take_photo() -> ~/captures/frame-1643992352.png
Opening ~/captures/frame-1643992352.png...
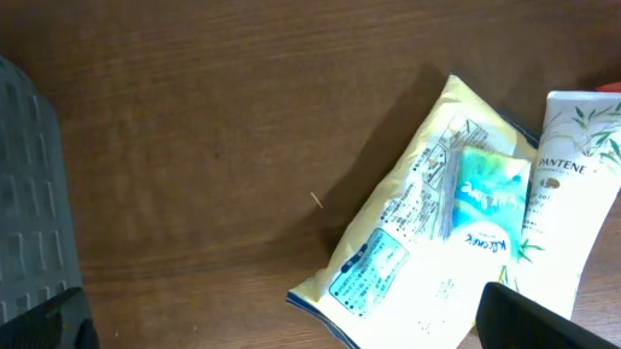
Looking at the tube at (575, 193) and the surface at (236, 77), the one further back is the surface at (236, 77).
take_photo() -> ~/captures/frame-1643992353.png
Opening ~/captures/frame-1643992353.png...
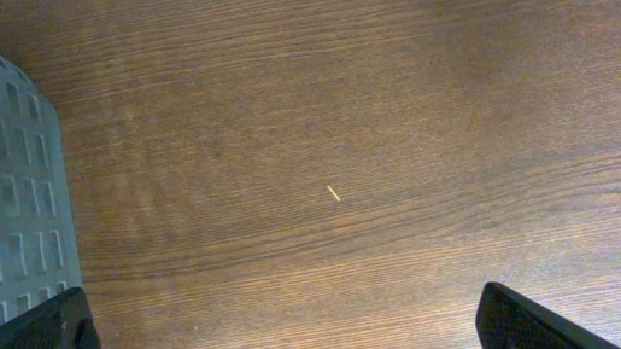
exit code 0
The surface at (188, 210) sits 32.2cm from the camera.
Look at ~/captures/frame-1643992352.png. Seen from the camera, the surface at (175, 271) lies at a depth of 32.2cm.
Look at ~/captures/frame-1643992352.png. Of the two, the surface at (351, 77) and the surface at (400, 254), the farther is the surface at (351, 77).
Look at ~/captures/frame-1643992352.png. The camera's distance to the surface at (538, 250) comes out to 28.6cm.
